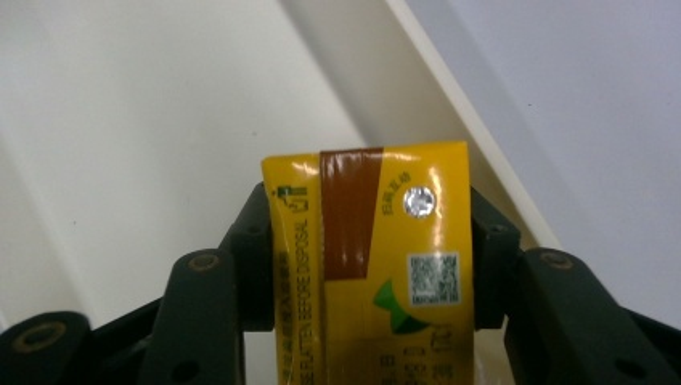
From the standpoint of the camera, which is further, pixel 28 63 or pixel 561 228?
pixel 28 63

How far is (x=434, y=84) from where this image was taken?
0.578 feet

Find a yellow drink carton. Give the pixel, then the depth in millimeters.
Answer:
[370, 265], 75 millimeters

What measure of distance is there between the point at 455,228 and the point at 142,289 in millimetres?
171

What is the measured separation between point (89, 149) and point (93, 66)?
4.6cm

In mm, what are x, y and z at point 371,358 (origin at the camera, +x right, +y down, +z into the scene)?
(7, 36, 76)

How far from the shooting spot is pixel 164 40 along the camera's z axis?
188mm

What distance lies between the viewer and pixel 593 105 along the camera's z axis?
0.568 feet

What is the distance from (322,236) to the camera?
75mm

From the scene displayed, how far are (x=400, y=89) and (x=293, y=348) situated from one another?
139mm

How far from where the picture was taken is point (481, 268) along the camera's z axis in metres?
0.077

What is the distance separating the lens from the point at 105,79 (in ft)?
0.622

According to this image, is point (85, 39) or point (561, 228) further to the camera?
point (85, 39)

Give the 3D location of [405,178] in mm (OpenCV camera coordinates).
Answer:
(14, -3, 74)

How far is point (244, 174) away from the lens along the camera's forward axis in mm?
180

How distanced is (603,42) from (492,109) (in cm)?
6.5

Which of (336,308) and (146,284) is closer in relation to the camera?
(336,308)

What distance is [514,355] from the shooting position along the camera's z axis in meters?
0.072
